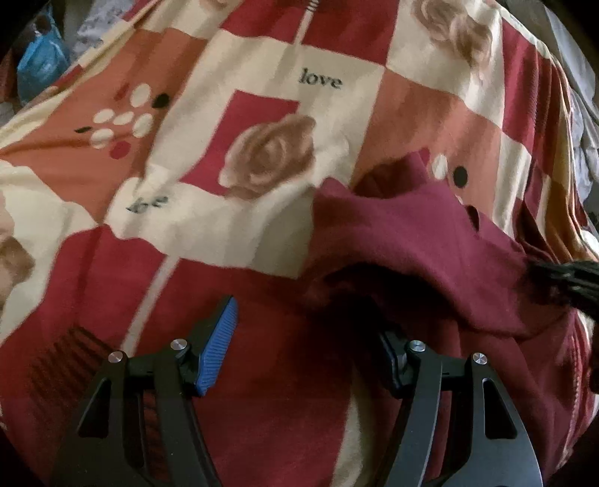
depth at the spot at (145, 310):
11.0 cm
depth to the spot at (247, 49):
22.2 cm
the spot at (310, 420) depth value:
8.6 cm
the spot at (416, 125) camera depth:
24.8 cm
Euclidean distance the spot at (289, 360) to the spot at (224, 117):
26.2 cm
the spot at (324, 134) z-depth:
24.6 cm
